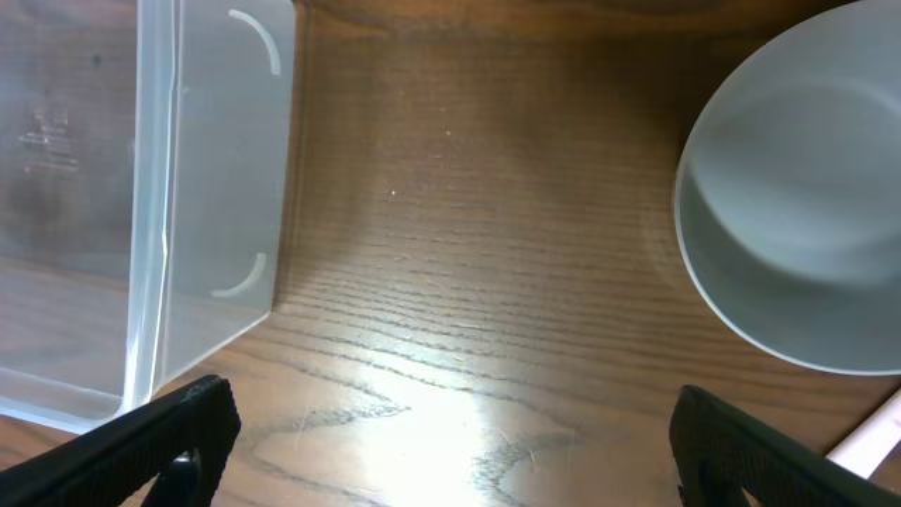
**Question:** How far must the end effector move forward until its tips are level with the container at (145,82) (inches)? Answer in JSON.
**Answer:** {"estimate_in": 3.2}

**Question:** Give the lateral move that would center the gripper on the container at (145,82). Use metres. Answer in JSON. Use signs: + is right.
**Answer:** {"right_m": -0.096}

